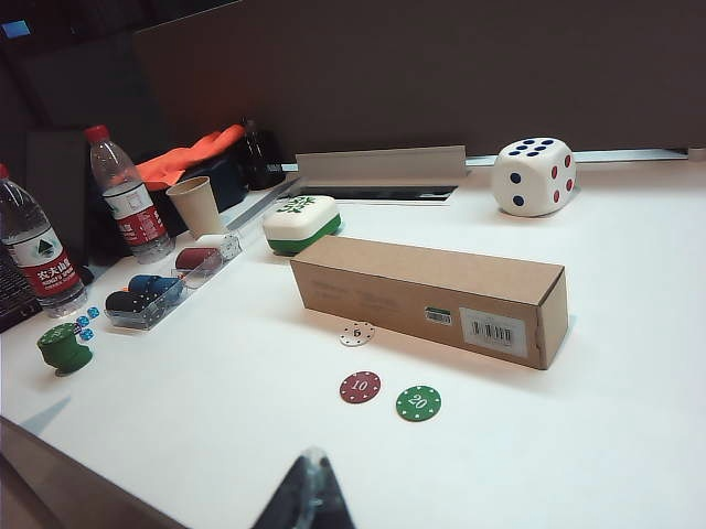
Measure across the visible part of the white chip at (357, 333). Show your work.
Real span ≈ 3.7 cm
Opposite edges: (341, 333), (374, 333)
Apparent span = 374 - 341 = 33 px
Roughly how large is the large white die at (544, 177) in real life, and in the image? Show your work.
Real span ≈ 10.5 cm
Opposite edges: (492, 177), (575, 177)
Apparent span = 575 - 492 = 83 px
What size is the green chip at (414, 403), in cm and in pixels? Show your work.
Real span ≈ 3.8 cm
Opposite edges: (396, 403), (440, 403)
Apparent span = 440 - 396 = 44 px
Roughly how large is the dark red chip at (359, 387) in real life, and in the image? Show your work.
Real span ≈ 3.8 cm
Opposite edges: (340, 387), (380, 387)
Apparent span = 380 - 340 = 40 px
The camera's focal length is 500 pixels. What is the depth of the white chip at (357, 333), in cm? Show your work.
Distance from the camera = focal length * real span / apparent span = 500 * 3.7 / 33 = 56.1 cm
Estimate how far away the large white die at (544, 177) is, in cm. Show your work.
Distance from the camera = focal length * real span / apparent span = 500 * 10.5 / 83 = 63.3 cm
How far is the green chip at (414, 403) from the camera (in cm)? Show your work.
Distance from the camera = focal length * real span / apparent span = 500 * 3.8 / 44 = 43.2 cm
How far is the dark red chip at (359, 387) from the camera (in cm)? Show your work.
Distance from the camera = focal length * real span / apparent span = 500 * 3.8 / 40 = 47.5 cm
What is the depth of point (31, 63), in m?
2.691
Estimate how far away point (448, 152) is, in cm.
83.1
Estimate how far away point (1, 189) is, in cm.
68.0
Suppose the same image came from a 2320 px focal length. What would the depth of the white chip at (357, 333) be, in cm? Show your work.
Distance from the camera = focal length * real span / apparent span = 2320 * 3.7 / 33 = 260.1 cm
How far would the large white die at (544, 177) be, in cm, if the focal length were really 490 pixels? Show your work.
Distance from the camera = focal length * real span / apparent span = 490 * 10.5 / 83 = 62.0 cm
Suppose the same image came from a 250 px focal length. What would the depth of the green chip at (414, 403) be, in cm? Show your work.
Distance from the camera = focal length * real span / apparent span = 250 * 3.8 / 44 = 21.6 cm
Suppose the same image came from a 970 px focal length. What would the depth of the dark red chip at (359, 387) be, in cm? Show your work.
Distance from the camera = focal length * real span / apparent span = 970 * 3.8 / 40 = 92.2 cm
